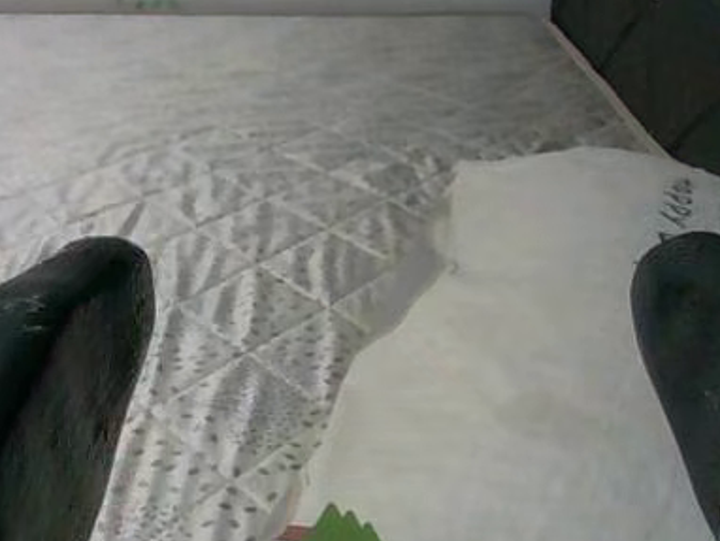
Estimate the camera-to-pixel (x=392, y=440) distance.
~40.3 cm

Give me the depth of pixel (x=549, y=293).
~46.6 cm

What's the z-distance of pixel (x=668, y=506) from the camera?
~34.7 cm

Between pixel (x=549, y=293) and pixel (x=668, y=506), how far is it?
~15.1 cm

